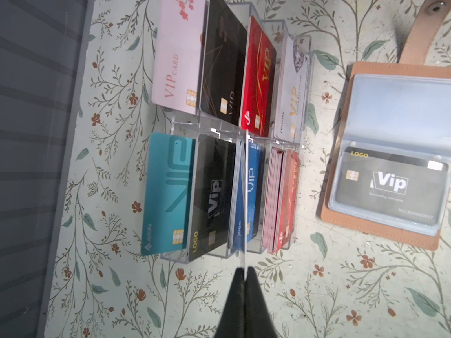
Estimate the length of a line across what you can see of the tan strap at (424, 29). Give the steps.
Physical span ≈ 2.3 cm
Opposite edges: (413, 24), (435, 35)
Span in the image = √((435 − 413)² + (35 − 24)²) = 25 px
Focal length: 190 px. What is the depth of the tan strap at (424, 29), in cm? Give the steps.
Depth = focal length × physical span / span in the image = 190 × 2.3 / 25 = 17.5 cm
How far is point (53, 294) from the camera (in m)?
0.32
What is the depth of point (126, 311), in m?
0.28
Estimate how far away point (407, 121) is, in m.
0.18
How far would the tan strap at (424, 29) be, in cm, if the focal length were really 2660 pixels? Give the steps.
Depth = focal length × physical span / span in the image = 2660 × 2.3 / 25 = 244.7 cm
